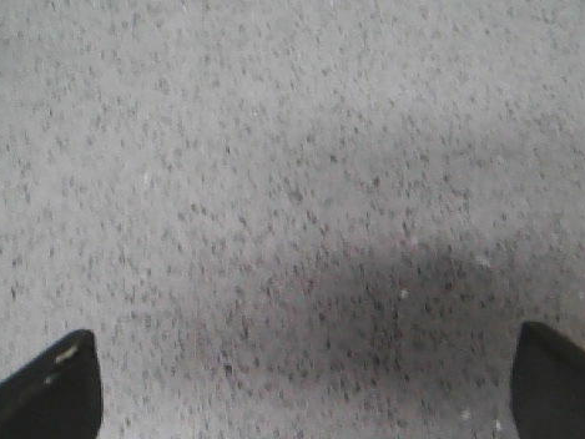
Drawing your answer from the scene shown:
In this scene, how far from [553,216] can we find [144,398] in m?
0.192

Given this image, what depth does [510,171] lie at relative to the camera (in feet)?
0.910

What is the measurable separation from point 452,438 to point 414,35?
181 millimetres

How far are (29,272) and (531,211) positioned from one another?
0.719 feet

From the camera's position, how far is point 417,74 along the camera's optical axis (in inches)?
11.26

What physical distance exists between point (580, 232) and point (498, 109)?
0.067m

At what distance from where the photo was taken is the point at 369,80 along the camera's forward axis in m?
0.285

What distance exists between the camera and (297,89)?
283mm

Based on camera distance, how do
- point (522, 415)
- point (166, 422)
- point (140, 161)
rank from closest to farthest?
1. point (522, 415)
2. point (166, 422)
3. point (140, 161)

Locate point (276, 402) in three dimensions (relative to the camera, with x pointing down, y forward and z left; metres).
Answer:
(0.075, 0.254, 0.007)

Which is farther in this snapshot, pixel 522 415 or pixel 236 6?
pixel 236 6

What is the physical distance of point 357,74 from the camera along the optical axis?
28.5 centimetres

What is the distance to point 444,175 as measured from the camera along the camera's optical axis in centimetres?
27.6

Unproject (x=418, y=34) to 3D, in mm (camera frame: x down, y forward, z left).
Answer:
(-88, 290, -60)

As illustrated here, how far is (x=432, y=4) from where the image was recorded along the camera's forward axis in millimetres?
294

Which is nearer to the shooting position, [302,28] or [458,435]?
[458,435]

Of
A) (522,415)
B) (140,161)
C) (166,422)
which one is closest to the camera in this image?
(522,415)

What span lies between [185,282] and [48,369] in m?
0.165

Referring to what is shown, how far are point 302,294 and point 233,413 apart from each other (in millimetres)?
55

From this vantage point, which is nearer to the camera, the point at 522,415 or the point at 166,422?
the point at 522,415

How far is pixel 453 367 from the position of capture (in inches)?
10.18

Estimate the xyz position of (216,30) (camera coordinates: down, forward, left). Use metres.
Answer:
(-0.089, 0.288, 0.036)

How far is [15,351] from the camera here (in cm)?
25.5
